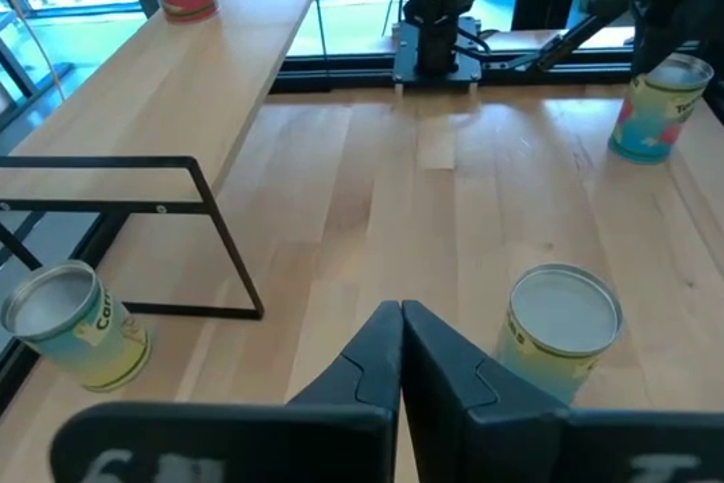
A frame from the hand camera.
[request] Hey, how wide's the blue-labelled can @ (666,91)? (Unit: metres) Just the number.
[reply] 0.067
[request] What's the range from the camera to the yellowish can @ (564,315)? (Unit: metres) Just the number.
[reply] 0.278
[request] How far off is the blue-labelled can @ (666,91) from whoever took this picture? (Unit: metres) Just the number.
[reply] 0.445
